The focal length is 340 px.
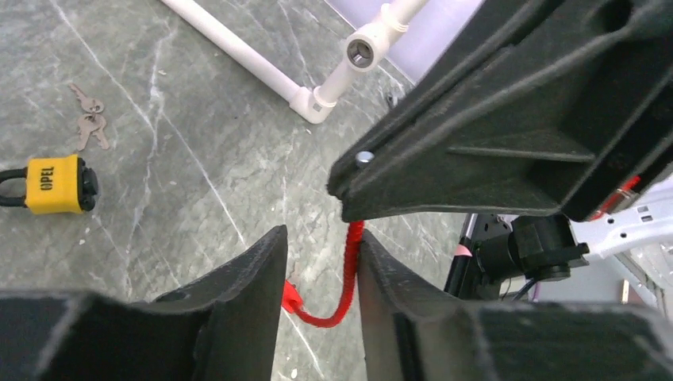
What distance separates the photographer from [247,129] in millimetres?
419

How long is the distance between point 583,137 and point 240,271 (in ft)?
0.36

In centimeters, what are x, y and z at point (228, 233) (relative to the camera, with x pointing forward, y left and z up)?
(35.8, 11.2, -4.3)

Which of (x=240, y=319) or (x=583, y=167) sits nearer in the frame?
(x=240, y=319)

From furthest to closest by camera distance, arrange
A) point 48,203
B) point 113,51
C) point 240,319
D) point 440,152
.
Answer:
point 113,51 > point 48,203 > point 440,152 > point 240,319

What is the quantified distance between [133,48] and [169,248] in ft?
0.79

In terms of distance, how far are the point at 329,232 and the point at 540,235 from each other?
254mm

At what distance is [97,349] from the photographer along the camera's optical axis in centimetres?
3.6

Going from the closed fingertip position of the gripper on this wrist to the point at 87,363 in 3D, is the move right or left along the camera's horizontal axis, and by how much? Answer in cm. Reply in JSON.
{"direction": "left", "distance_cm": 1.9}

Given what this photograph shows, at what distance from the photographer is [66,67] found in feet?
1.13

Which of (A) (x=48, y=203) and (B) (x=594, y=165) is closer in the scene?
(B) (x=594, y=165)

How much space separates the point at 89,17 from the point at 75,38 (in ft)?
0.11

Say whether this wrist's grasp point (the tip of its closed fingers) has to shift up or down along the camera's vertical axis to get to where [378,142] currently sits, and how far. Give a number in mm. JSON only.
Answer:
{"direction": "up", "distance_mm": 32}

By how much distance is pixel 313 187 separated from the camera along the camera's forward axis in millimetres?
434

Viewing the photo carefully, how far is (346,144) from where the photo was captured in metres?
0.49

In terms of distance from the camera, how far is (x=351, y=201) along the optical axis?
100 mm

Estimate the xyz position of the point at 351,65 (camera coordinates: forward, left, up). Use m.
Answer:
(0.344, -0.016, 0.128)

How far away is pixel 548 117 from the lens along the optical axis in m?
0.10

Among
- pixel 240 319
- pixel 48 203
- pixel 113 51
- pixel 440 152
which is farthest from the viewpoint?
pixel 113 51

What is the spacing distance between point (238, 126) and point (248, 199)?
0.10 meters

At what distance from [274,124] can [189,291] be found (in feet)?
1.25

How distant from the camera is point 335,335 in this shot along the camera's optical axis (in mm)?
370

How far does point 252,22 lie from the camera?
49.7 centimetres

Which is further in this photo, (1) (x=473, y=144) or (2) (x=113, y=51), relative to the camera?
(2) (x=113, y=51)

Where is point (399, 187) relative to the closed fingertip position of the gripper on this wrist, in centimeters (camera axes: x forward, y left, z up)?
(-4.8, -2.5, 1.9)

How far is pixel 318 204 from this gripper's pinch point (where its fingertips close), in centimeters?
27.8

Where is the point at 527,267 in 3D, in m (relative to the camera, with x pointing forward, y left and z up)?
(0.424, -0.239, -0.093)
